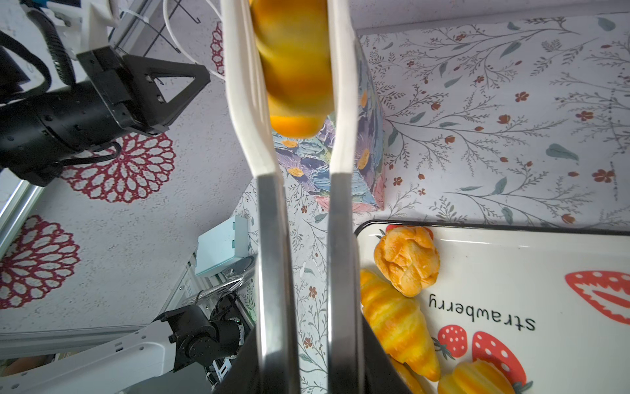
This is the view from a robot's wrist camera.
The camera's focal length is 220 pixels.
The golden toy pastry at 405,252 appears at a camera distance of 12 inches.
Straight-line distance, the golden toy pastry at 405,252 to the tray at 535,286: 6 inches.
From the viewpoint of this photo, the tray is 10 inches away.
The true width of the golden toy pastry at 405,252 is 3 inches.
